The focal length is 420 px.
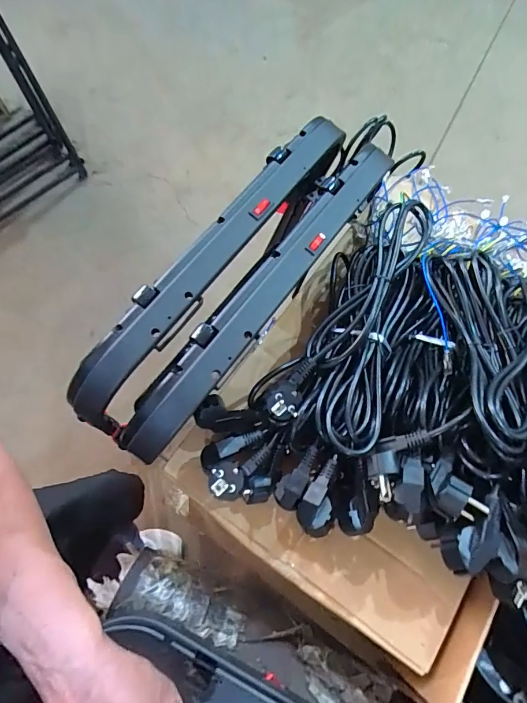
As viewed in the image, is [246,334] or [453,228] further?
[453,228]

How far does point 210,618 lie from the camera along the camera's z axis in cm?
47.8

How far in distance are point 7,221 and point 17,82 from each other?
666 mm

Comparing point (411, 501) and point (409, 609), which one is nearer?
point (411, 501)

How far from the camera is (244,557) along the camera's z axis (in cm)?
67.2

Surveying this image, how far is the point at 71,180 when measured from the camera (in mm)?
1746

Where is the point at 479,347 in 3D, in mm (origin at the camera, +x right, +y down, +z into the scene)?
(223, -4, 435)

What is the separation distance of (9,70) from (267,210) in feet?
6.525

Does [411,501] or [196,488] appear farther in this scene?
[196,488]

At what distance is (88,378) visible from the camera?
419 mm

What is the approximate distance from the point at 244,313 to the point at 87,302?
4.283 feet

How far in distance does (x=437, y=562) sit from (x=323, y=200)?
41.4 cm

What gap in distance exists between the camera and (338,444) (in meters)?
0.423

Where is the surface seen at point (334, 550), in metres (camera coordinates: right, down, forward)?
(0.077, 0.217, 0.460)

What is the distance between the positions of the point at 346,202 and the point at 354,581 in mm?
412

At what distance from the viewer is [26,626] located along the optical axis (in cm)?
34.1

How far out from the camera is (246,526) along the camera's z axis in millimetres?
457

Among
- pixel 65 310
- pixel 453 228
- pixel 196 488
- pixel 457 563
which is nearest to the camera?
pixel 457 563

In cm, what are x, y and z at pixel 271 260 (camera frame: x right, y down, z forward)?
(0.8, -9.6, 44.5)

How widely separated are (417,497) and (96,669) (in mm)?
300

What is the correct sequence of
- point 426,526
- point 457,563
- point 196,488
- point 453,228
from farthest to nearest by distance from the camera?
point 453,228
point 196,488
point 426,526
point 457,563

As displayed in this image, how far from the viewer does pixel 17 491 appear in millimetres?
371

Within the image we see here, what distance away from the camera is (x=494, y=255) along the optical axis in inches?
22.52
